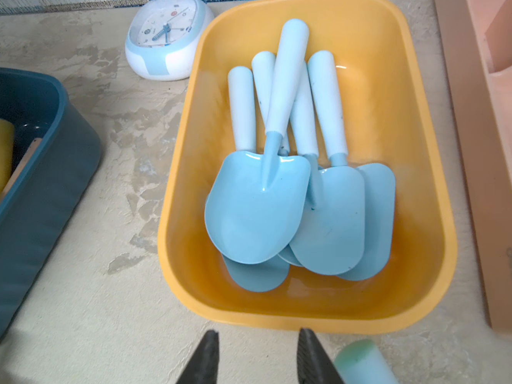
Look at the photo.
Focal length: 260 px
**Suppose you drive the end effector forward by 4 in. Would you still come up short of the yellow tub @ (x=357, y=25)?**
Yes.

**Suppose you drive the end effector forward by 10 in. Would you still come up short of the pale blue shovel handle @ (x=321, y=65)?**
No.

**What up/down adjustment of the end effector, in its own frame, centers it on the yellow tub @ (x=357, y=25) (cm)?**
11.6 up

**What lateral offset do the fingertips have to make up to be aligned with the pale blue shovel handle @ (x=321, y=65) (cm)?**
5.7 right

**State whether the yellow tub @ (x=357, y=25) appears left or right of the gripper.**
right

